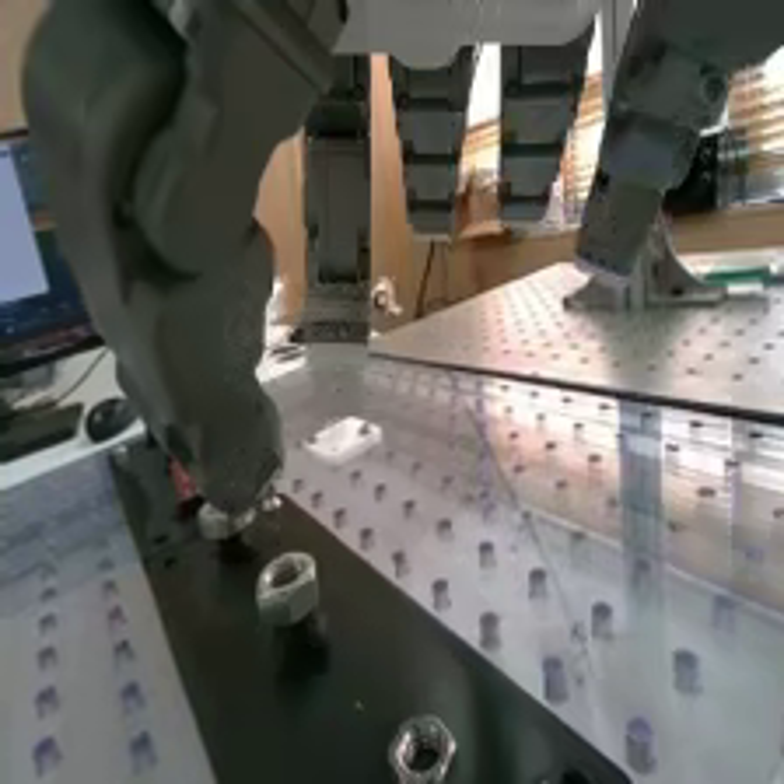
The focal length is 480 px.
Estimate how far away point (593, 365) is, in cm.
34.0
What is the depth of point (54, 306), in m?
0.907
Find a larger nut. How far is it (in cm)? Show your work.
Location: (288, 593)
Edges: (257, 589), (316, 589)
Size in the image = 316 - 257 = 59 px
Real size ~ 1.9 cm
Depth = focal length * real size / size in the image = 480 * 1.9 / 59 = 15.5 cm
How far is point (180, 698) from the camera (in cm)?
15.6
